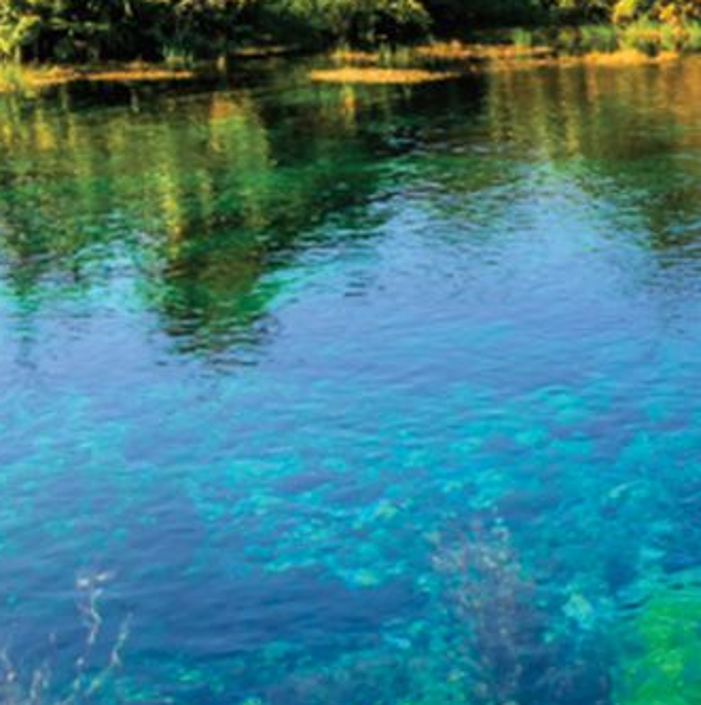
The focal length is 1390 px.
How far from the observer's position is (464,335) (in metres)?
13.4

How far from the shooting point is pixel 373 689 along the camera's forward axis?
7.76 m

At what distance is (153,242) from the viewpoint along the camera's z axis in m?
17.6

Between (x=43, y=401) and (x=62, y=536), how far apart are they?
9.03 ft

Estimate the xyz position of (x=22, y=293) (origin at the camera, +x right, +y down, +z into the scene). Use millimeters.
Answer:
(-3484, -666, 15618)

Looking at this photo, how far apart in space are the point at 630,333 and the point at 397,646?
576 centimetres

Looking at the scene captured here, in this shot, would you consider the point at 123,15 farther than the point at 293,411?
Yes

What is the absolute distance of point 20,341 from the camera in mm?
14047

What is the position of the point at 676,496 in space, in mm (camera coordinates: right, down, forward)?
(2289, 1018, 9701)

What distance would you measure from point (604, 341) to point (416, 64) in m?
22.7

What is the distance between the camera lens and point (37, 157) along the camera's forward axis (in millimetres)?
23303

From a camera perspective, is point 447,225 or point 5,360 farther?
point 447,225

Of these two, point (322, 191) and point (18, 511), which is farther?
point (322, 191)

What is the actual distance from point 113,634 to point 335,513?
190 cm

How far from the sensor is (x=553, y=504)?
973cm

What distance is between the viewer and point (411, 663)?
7.98m

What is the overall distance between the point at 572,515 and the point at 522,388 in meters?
2.49

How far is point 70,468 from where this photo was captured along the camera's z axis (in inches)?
431

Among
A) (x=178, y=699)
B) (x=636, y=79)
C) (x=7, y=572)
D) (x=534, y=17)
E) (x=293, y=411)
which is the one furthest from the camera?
(x=534, y=17)

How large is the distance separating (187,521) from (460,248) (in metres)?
7.46

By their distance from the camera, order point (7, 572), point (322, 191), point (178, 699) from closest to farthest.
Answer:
point (178, 699) → point (7, 572) → point (322, 191)

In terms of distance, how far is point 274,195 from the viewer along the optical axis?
19968 mm

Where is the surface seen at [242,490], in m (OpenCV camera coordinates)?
(-0.75, 0.98, 10.36)
